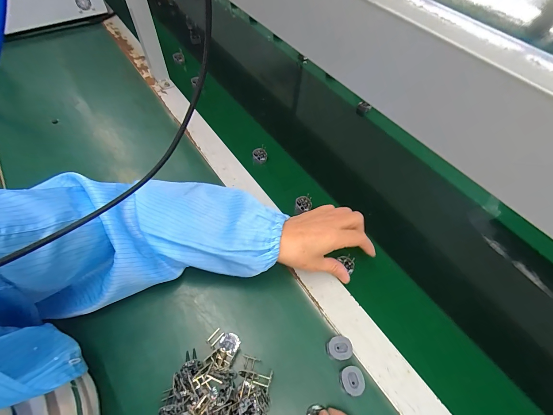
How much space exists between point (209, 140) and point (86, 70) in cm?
53.1

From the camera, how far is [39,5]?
2.262ft

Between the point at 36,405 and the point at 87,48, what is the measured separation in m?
0.86

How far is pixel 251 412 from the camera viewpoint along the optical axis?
27.8 cm

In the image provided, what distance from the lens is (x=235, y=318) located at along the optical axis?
34.4cm

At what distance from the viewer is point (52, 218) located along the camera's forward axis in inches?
10.20

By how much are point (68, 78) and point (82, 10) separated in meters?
0.18

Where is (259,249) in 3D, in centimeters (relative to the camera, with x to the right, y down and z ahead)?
(-2.1, 4.9, 31.2)

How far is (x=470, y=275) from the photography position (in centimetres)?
72.0

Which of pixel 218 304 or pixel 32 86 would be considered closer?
pixel 218 304

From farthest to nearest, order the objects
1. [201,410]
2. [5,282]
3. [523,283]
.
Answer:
[523,283] → [201,410] → [5,282]

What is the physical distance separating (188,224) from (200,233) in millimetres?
23

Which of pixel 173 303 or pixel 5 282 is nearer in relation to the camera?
pixel 5 282

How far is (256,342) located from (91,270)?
0.23 m

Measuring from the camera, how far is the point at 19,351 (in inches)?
8.44

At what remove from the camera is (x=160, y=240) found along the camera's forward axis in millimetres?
318

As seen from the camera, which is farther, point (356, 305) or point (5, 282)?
point (356, 305)

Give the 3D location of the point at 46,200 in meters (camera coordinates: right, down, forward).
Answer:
(-0.233, -0.007, 0.268)

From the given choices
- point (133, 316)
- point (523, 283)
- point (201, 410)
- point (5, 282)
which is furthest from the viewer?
point (523, 283)

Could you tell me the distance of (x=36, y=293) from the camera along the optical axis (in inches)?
10.19

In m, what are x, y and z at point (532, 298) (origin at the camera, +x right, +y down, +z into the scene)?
(0.616, 0.219, 0.638)

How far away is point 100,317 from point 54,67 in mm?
775

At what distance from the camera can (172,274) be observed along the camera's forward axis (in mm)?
347
